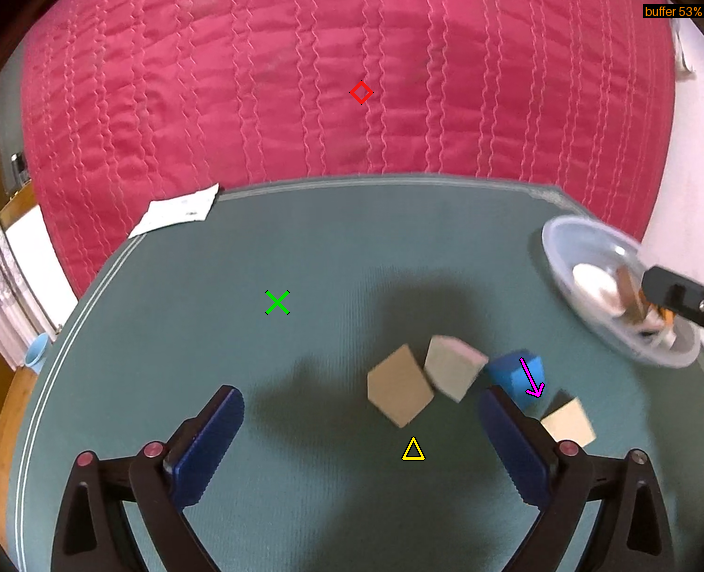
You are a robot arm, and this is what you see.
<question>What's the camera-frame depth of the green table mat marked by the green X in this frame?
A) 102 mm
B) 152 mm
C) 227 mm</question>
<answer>C</answer>
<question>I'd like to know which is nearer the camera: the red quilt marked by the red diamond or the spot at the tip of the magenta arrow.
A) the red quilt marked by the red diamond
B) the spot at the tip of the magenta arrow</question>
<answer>B</answer>
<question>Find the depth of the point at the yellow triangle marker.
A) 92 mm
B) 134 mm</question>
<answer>B</answer>
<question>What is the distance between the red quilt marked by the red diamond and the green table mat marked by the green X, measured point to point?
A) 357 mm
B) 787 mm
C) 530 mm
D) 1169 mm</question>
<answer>A</answer>
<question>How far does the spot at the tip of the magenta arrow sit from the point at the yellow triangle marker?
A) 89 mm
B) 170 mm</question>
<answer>A</answer>
